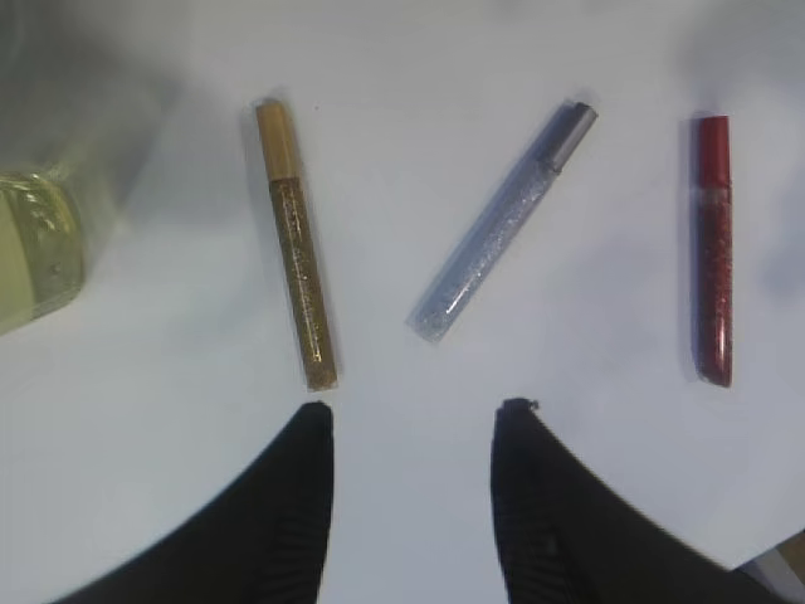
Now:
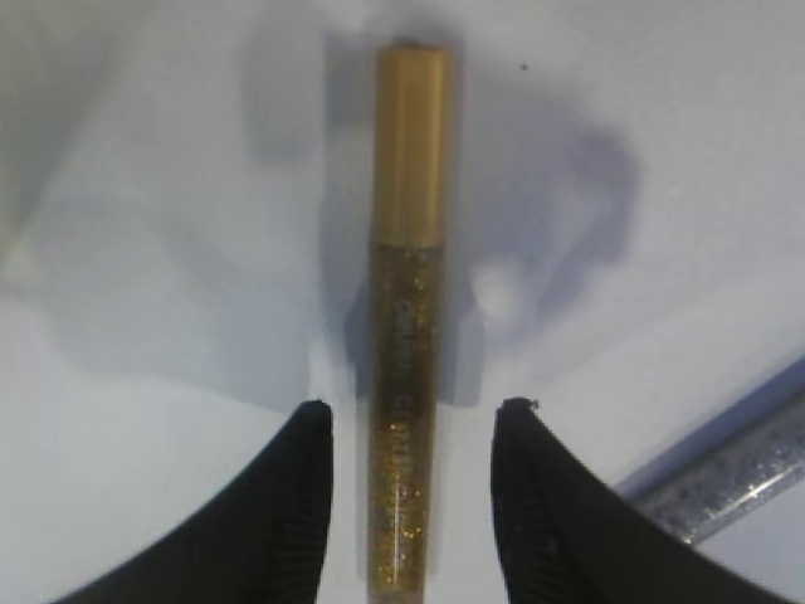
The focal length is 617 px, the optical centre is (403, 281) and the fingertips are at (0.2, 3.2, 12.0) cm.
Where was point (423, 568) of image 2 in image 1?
[330, 352]
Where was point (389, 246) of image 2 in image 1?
[275, 180]
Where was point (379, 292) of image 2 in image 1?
[275, 200]
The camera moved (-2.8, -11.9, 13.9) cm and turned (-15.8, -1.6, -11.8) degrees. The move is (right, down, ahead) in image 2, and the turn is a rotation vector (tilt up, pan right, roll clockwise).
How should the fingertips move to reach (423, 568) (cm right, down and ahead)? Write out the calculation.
In image 1: (330, 352)
Lens distortion: small
With the camera's turn undone = (330, 352) rotated by (15.8, 1.6, 11.8) degrees = (351, 167)
Shift in y = 167 − 568 = -401 px
Pixels from centre = 167 − 281 = -114 px
Depth = (focal length × move down − pixels from centre × move ahead) / shift = (617 × (-11.9) − (-114) × 13.9) / (-401) = (-7342.3 − (-1584.6)) / (-401) = -5757.7 / (-401) = 14.4 cm
Right of the camera = (x − centre x) × depth / focal length = (423 − 403) × 14.4 / 617 = 0.5 cm
Down from the camera = (y − centre y) × depth / focal length = (568 − 281) × 14.4 / 617 = 6.7 cm
Offset = (right, down, depth) − fingertips = (0.5, 6.7, 14.4) − (0.2, 3.2, 12.0) = (0.3, 3.5, 2.4) cm
Between the fingers? no
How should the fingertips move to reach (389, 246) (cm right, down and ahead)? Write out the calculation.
In image 1: (275, 180)
Lens distortion: small
With the camera's turn undone = (275, 180) rotated by (15.8, 1.6, 11.8) degrees = (326, -31)
Shift in y = -31 − 246 = -277 px
Pixels from centre = -31 − 281 = -312 px
Depth = (focal length × move down − pixels from centre × move ahead) / shift = (617 × (-11.9) − (-312) × 13.9) / (-277) = (-7342.3 − (-4336.8)) / (-277) = -3005.5 / (-277) = 10.9 cm
Right of the camera = (x − centre x) × depth / focal length = (389 − 403) × 10.9 / 617 = -0.2 cm
Down from the camera = (y − centre y) × depth / focal length = (246 − 281) × 10.9 / 617 = -0.6 cm
Offset = (right, down, depth) − fingertips = (-0.2, -0.6, 10.9) − (0.2, 3.2, 12.0) = (-0.4, -3.8, -1.1) cm
Between the fingers? no
